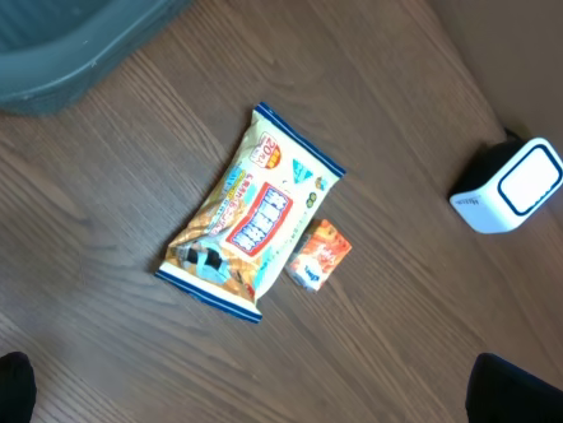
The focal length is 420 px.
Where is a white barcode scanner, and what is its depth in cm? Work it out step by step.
Position in the image: (512, 177)
Opposite edges: (482, 154), (534, 210)
Apparent span = √((534 - 482)² + (210 - 154)²) = 76 px
Real span ≈ 10.4 cm
Distance from the camera = focal length × real span / apparent span = 420 × 10.4 / 76 = 57.5 cm
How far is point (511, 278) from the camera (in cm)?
66.1
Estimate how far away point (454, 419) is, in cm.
62.4
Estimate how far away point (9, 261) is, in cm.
39.8
